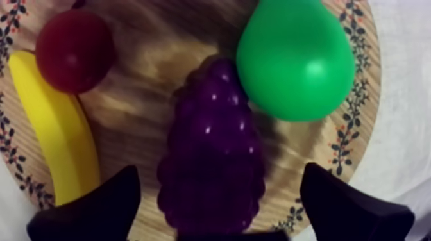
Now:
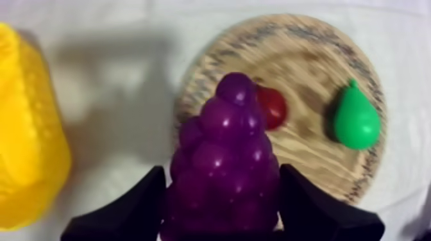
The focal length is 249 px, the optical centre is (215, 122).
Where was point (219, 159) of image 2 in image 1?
moved
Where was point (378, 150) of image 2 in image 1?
[364, 115]
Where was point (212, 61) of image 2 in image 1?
out of view
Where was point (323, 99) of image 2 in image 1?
[223, 14]
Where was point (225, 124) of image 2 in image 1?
moved
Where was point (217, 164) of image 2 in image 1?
moved
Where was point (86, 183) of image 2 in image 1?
out of view
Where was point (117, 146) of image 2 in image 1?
out of view
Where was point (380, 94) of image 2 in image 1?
[359, 1]
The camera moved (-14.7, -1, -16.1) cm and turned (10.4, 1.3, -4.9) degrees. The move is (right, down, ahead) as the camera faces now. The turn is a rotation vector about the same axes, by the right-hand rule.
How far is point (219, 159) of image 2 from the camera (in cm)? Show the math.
Same point in image 1: it moved, so can't triangulate
Estimated depth ~ 10.9 cm
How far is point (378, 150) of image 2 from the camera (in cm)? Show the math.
Same point in image 1: (364, 115)
Lens distortion: too large to triangulate
Estimated depth ~ 33.6 cm
